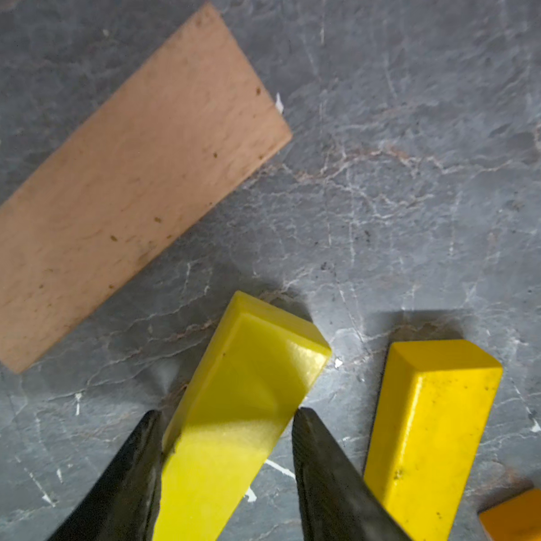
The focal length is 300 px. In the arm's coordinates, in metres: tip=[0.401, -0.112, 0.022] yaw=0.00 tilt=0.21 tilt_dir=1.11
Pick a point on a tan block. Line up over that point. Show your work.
Tan block: pixel (105, 187)
Where the gripper would land: (228, 429)
Offset right in the picture ≈ -0.027 m
Offset up in the picture ≈ 0.071 m
Picture right, in the arm's axes = (cos(yaw), sin(yaw)) = (cos(0.00), sin(0.00)) = (1.000, 0.000)
Picture up, in the arm's axes = (-sin(yaw), cos(yaw)) = (0.000, 1.000)
Move = offset right × picture right + offset up × picture up = -0.027 × (1.000, 0.000) + 0.071 × (0.000, 1.000) = (-0.027, 0.071) m
New position = tip + move = (0.401, -0.112) + (-0.027, 0.071) = (0.374, -0.041) m
Length of the move = √((-0.027)² + 0.071²) = 0.076 m
Already lined up (within 0.02 m)? 0.076 ≥ 0.02, so no
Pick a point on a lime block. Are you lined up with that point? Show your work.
Lime block: pixel (242, 371)
Where the gripper would land: (228, 429)
Offset right in the picture ≈ 0.003 m
Offset up in the picture ≈ 0.026 m
Picture right, in the arm's axes = (cos(yaw), sin(yaw)) = (cos(0.00), sin(0.00)) = (1.000, 0.000)
Picture up, in the arm's axes = (-sin(yaw), cos(yaw)) = (0.000, 1.000)
Move = offset right × picture right + offset up × picture up = 0.003 × (1.000, 0.000) + 0.026 × (0.000, 1.000) = (0.003, 0.026) m
New position = tip + move = (0.401, -0.112) + (0.003, 0.026) = (0.404, -0.086) m
Length of the move = √(0.003² + 0.026²) = 0.026 m
Lined up (within 0.02 m)? 0.026 ≥ 0.02, so no
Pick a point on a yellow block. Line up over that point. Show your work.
Yellow block: pixel (429, 421)
Where the gripper would land: (228, 429)
Offset right in the picture ≈ 0.062 m
Offset up in the picture ≈ 0.003 m
Picture right, in the arm's axes = (cos(yaw), sin(yaw)) = (cos(0.00), sin(0.00)) = (1.000, 0.000)
Picture up, in the arm's axes = (-sin(yaw), cos(yaw)) = (0.000, 1.000)
Move = offset right × picture right + offset up × picture up = 0.062 × (1.000, 0.000) + 0.003 × (0.000, 1.000) = (0.062, 0.003) m
New position = tip + move = (0.401, -0.112) + (0.062, 0.003) = (0.463, -0.109) m
Length of the move = √(0.062² + 0.003²) = 0.062 m
Already lined up (within 0.02 m)? 0.062 ≥ 0.02, so no
